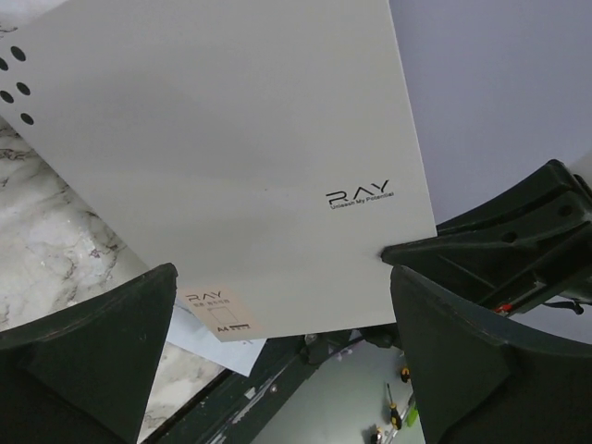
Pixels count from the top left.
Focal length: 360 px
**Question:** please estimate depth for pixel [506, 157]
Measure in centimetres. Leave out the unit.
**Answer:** 65.0

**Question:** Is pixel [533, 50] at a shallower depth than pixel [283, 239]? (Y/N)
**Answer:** N

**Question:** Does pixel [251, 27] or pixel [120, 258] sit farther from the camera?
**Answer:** pixel [120, 258]

